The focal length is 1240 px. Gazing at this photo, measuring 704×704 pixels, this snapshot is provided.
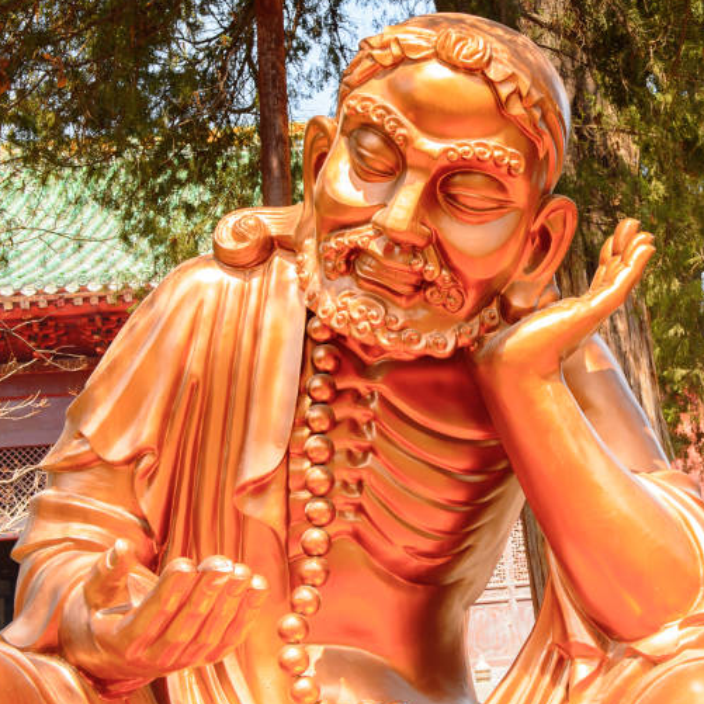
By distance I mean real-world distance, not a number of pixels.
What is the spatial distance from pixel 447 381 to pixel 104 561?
0.66 metres

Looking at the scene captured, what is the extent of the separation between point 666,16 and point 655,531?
10.3 feet

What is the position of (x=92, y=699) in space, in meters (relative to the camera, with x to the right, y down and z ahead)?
(-0.35, 0.46, 1.67)

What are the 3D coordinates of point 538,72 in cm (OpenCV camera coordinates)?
(29, -43, 192)

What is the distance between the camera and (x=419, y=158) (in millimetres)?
1830

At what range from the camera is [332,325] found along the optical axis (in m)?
1.89

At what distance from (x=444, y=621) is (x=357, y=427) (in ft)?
1.21

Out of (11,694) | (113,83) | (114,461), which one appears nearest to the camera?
(11,694)

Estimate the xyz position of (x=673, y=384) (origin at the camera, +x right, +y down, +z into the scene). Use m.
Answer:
(1.41, 0.14, 5.44)

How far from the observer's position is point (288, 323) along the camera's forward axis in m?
1.99

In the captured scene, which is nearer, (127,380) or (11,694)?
(11,694)

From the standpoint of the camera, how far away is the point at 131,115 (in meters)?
5.16

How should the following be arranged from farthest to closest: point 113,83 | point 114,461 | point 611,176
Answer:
point 113,83 → point 611,176 → point 114,461

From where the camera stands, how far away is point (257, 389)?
1.94 meters

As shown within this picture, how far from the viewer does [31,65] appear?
5034mm

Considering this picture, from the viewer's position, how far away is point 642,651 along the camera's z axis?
5.58 ft

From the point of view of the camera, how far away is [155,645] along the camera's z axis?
1541mm

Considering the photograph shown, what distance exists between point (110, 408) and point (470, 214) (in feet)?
2.11

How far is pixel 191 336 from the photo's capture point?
2.02 meters

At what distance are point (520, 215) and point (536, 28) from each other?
259 centimetres

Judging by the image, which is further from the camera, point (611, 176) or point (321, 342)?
point (611, 176)

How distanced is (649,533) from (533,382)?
26cm
